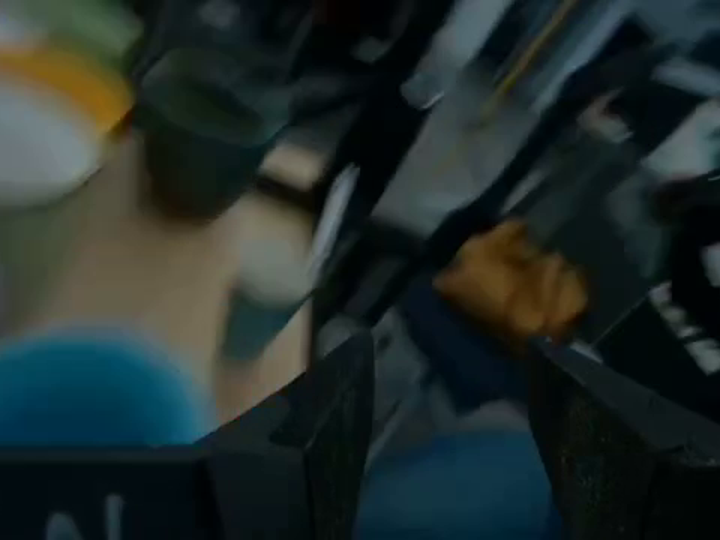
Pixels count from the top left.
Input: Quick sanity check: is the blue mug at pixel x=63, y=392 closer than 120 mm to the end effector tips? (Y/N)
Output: N
